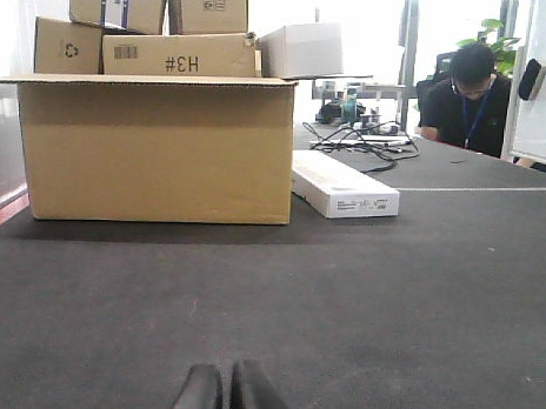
So how far away from us is the white box at 306,49 in this picture? Tell me briefly. -> I'd say 84.7 centimetres.
So how far away from us is the cardboard box at 120,147 in this picture? Tell me briefly. -> I'd say 95.3 centimetres.
What does the cardboard box at 120,147 measure across? Tell me briefly. -> I'd estimate 24.3 centimetres.
What's the distance between the white box at 306,49 and the cardboard box at 120,147? Tell me briefly. -> Around 33.1 centimetres, point to point.
What length does the cardboard box at 120,147 have? Tell me briefly. -> Maybe 43.5 centimetres.
